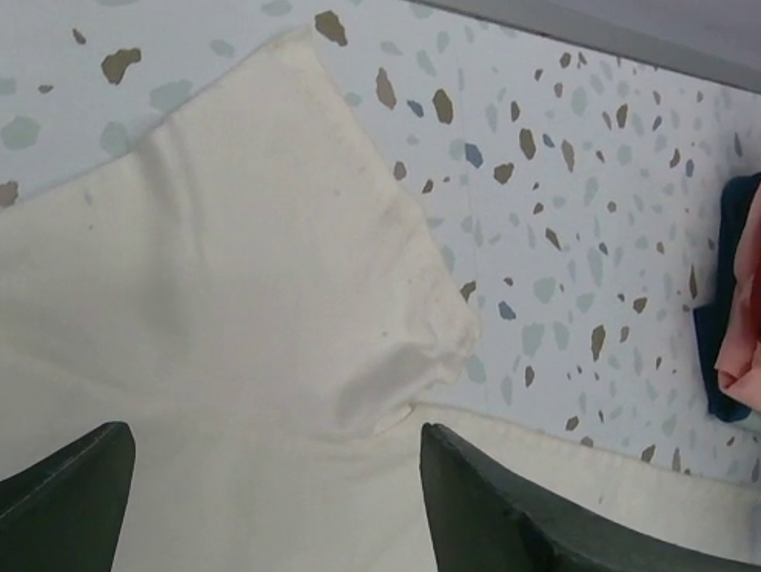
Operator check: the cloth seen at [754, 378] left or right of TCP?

I'd say right.

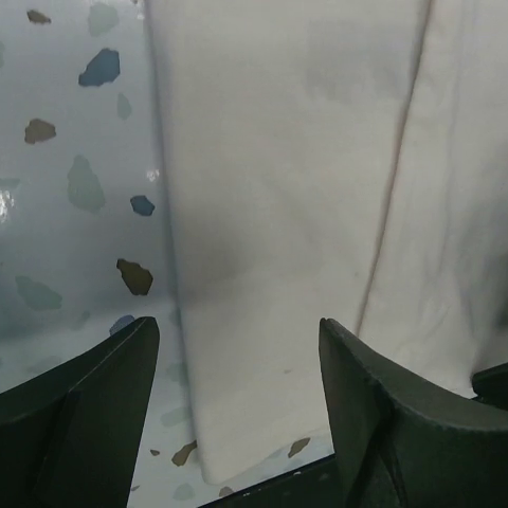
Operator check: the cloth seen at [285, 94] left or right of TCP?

I'd say right.

